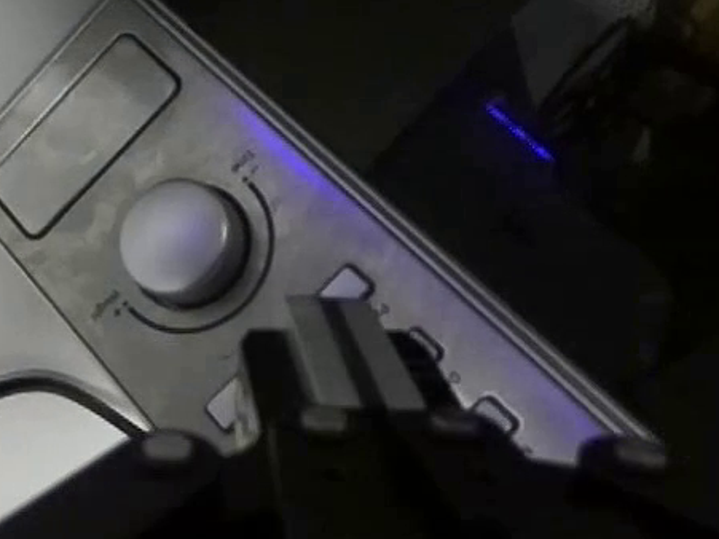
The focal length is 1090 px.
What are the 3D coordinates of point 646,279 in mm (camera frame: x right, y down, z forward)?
(58, 2, 250)

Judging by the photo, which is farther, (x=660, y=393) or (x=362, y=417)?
(x=660, y=393)

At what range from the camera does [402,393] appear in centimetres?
13.8

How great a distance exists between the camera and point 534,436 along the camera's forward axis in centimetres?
24.7

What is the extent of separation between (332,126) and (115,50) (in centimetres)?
6.7

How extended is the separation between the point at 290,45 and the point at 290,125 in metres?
0.022

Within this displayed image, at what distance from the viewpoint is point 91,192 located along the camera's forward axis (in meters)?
0.284

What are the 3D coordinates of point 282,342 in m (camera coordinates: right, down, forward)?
(-0.011, 0.010, 0.151)

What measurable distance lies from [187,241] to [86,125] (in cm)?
5.3

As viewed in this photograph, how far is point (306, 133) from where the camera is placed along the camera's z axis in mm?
274

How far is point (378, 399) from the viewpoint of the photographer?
136mm

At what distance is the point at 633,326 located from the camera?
0.815 feet

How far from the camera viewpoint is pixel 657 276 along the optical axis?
0.249 metres

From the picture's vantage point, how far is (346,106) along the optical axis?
10.77 inches

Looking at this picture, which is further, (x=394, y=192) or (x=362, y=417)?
(x=394, y=192)

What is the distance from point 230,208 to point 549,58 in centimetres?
8.1

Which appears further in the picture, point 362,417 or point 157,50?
point 157,50

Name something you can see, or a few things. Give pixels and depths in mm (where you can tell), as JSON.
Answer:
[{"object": "wide rectangular button", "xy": [85, 137], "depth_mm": 289}, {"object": "round knob", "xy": [182, 244], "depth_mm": 263}, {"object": "control panel", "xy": [326, 219], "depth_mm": 268}, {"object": "small buttons", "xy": [349, 283]}]
